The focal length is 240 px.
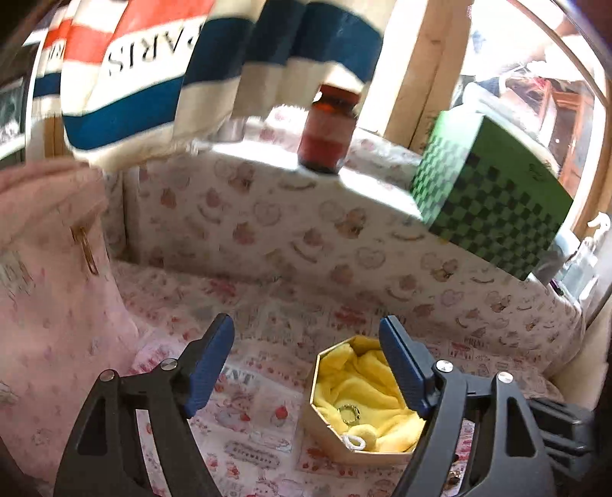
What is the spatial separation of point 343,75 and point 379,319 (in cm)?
29.0

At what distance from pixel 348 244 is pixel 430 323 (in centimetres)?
17.7

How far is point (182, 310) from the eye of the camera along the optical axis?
240 mm

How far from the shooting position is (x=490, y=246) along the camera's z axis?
0.642 feet

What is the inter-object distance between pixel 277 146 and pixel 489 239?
290mm

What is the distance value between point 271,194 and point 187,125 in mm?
122

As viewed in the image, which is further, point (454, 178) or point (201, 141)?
point (201, 141)

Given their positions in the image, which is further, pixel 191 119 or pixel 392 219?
pixel 392 219

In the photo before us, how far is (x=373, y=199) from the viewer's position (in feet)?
0.76

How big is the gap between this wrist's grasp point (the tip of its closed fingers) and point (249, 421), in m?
0.12

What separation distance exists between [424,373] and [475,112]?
0.24m

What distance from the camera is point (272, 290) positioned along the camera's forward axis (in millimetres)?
293

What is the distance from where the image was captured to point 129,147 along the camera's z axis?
22.2 cm

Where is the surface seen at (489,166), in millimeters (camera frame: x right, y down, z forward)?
(169, -82, 154)

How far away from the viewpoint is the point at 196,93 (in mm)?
139

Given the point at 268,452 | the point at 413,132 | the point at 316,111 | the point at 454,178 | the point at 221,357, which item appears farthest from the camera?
the point at 413,132

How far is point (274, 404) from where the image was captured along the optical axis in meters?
0.17

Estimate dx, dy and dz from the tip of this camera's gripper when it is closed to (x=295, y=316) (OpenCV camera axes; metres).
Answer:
(-0.009, 0.034, 0.130)

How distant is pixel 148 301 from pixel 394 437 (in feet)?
0.94

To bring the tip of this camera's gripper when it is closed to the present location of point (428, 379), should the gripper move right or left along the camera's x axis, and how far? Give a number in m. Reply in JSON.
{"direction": "right", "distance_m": 0.043}

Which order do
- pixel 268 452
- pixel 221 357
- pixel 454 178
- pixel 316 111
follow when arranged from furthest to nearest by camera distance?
1. pixel 316 111
2. pixel 454 178
3. pixel 268 452
4. pixel 221 357

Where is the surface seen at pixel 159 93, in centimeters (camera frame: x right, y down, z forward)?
(-17.7, -19.8, 19.4)

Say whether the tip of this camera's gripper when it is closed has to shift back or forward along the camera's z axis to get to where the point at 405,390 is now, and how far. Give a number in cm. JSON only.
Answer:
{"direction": "back", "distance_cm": 5.5}

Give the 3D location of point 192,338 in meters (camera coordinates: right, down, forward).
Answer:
(-0.113, 0.084, 0.207)

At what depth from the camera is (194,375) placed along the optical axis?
68 mm

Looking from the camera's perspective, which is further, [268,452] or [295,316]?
[295,316]

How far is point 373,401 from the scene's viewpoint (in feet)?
0.59
